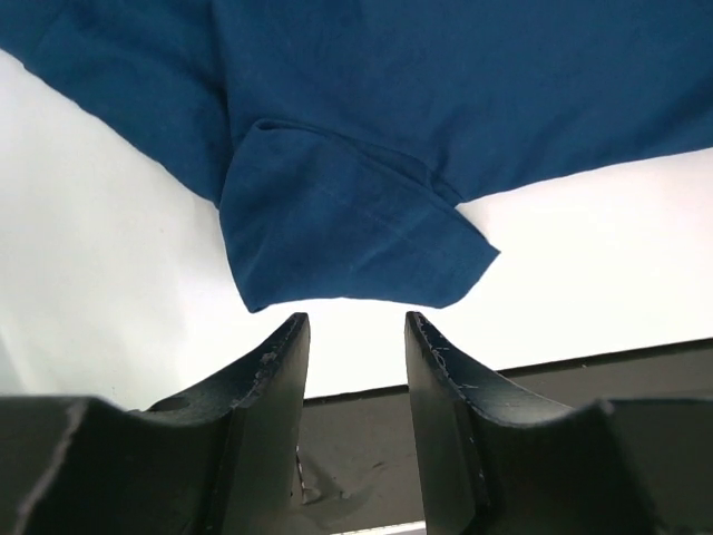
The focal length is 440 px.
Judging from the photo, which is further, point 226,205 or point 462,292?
point 462,292

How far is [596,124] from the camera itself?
0.243 meters

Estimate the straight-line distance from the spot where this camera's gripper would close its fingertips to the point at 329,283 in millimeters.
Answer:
81

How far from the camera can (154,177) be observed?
233 mm

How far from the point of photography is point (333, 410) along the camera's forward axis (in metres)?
0.296

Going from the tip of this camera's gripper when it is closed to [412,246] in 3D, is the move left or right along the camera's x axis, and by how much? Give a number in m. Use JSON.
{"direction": "right", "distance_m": 0.031}

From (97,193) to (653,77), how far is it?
31.0cm

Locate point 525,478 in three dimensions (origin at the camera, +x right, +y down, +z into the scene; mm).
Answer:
(19, 24, 50)

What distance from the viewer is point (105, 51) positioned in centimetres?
20.1

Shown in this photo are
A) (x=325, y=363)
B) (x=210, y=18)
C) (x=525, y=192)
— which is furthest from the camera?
(x=325, y=363)

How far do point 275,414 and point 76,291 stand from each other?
0.220 meters

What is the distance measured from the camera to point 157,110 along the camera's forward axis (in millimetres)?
213

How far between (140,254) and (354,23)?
6.70 inches

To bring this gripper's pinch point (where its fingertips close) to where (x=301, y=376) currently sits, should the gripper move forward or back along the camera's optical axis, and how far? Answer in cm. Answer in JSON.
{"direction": "back", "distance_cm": 2.6}

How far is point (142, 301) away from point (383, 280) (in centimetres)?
14.4

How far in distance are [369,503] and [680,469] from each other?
335mm

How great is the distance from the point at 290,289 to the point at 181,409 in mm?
155

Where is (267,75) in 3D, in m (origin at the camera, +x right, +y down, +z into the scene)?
(-0.045, -0.095, 0.209)

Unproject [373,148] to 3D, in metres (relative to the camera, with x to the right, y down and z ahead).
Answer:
(0.007, -0.065, 0.233)

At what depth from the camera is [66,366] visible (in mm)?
267

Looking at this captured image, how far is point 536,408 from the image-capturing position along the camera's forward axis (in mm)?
69

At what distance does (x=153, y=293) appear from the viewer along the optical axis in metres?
0.256

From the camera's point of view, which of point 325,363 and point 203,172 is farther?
point 325,363

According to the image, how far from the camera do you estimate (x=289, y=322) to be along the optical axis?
134 millimetres

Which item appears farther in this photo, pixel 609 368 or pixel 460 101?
pixel 609 368

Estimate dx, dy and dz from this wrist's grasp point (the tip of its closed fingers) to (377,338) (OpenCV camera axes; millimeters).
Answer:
(13, 26, 133)

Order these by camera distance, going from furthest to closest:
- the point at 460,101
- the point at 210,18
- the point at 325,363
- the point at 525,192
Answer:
1. the point at 325,363
2. the point at 525,192
3. the point at 460,101
4. the point at 210,18
